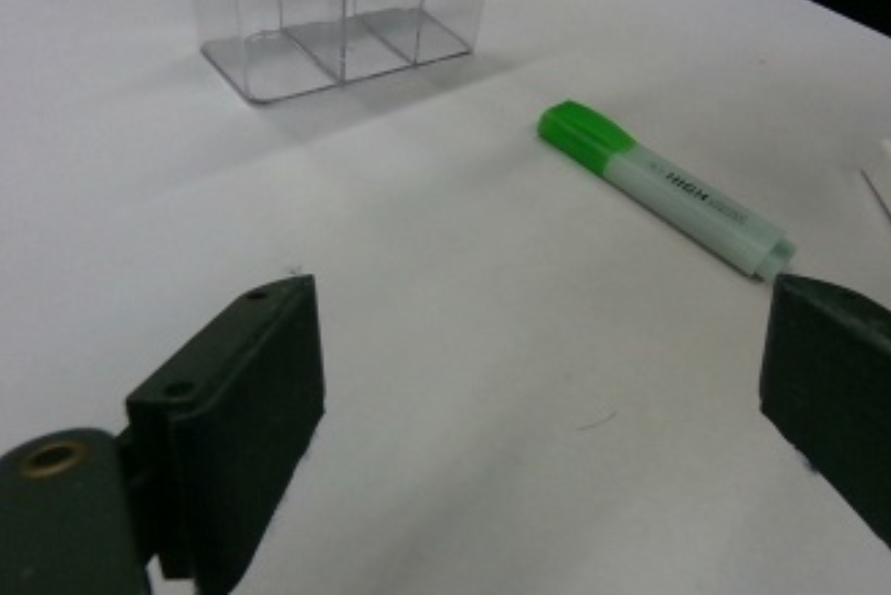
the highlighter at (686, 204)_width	2.3 cm
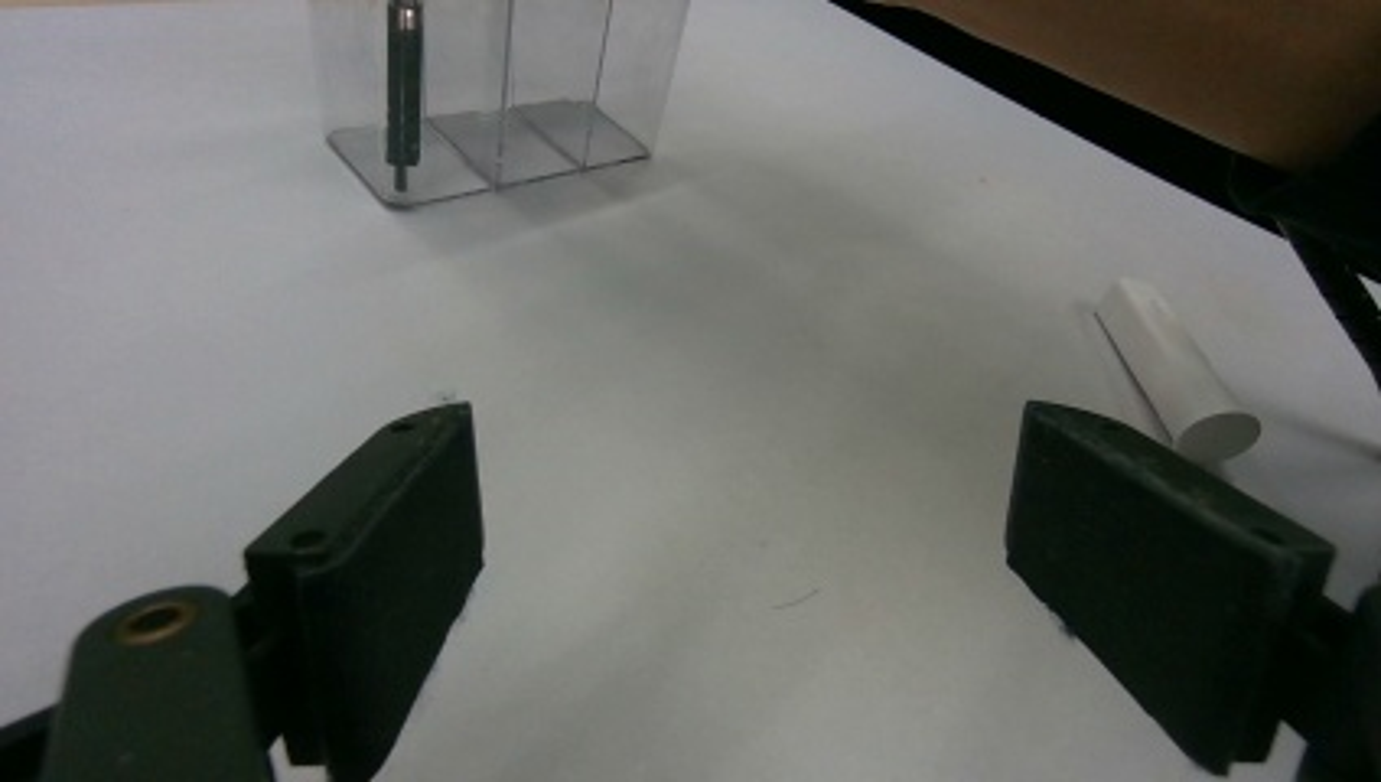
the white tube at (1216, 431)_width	2.6 cm
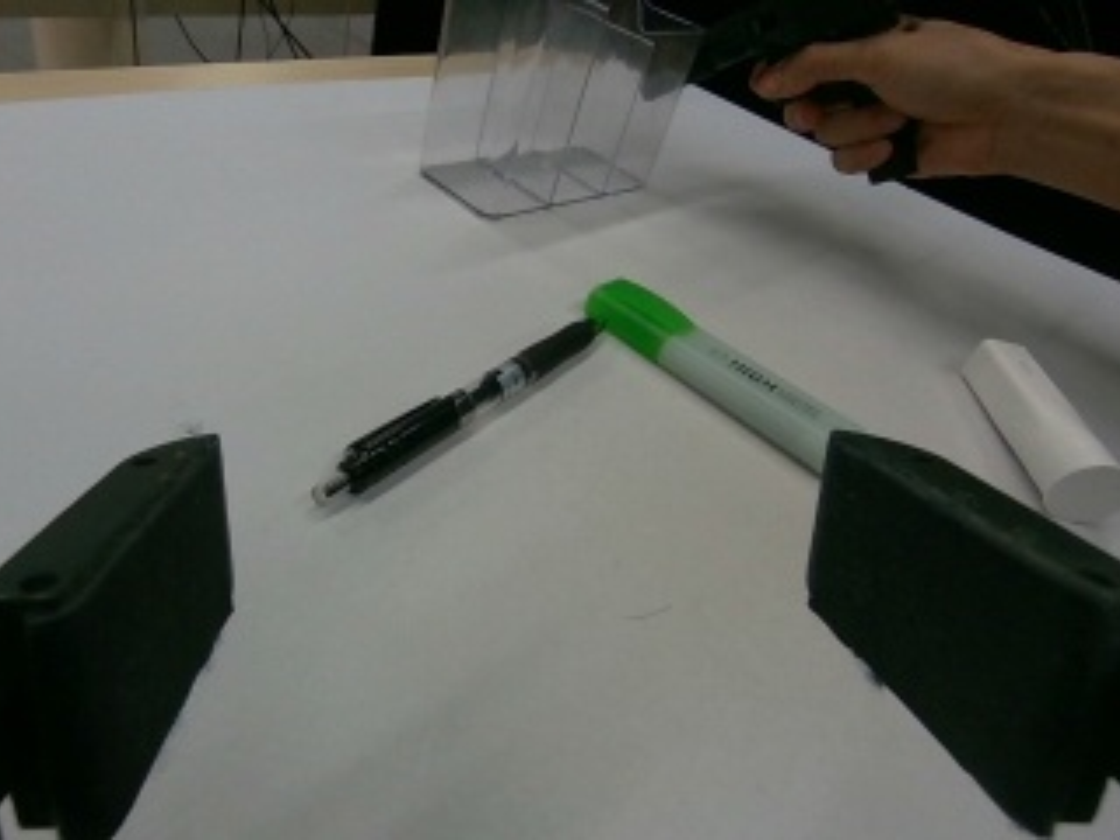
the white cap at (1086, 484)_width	2.6 cm
